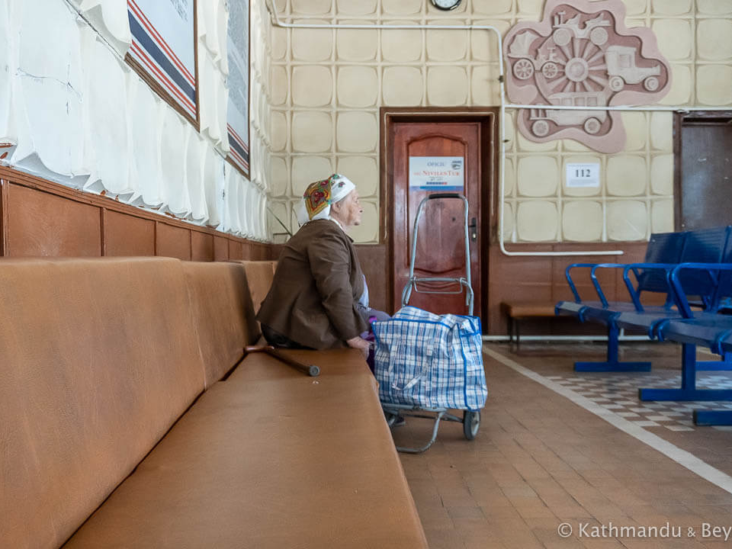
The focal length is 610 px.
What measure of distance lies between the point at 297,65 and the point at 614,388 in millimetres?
4180

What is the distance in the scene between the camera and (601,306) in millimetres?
4413

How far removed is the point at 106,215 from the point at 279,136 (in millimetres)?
4317

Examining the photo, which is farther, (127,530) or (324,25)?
(324,25)

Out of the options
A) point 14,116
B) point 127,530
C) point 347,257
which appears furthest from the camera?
point 347,257

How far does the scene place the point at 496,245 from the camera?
617cm

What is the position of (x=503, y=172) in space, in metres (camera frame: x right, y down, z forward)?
(1.37, -1.02, 6.12)

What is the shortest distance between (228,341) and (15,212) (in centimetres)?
107

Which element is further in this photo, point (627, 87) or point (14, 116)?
point (627, 87)

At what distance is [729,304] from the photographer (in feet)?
15.1

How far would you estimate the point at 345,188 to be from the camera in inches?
117

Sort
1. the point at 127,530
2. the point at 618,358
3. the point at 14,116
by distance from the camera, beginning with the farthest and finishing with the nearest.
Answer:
the point at 618,358 → the point at 14,116 → the point at 127,530

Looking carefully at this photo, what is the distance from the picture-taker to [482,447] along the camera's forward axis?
2.64 metres

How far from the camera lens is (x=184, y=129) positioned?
273cm

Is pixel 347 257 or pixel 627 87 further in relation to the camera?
pixel 627 87

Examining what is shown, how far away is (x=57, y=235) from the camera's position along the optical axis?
1575 millimetres

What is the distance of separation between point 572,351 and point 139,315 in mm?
5005

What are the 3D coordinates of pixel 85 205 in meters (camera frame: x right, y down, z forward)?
(-0.81, -0.20, 1.75)

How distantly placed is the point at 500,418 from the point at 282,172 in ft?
12.3

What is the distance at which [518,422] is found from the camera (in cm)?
308

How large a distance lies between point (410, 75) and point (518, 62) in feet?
3.53

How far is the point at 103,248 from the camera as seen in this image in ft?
6.19

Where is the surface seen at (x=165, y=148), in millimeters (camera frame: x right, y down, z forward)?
(-809, -510, 2451)
